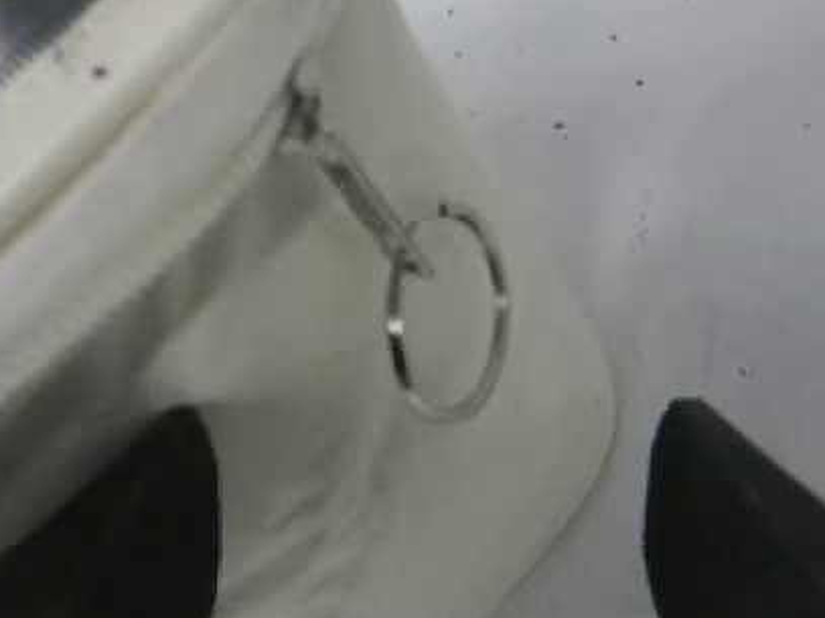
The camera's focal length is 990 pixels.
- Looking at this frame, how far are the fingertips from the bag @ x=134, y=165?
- 5.4 cm
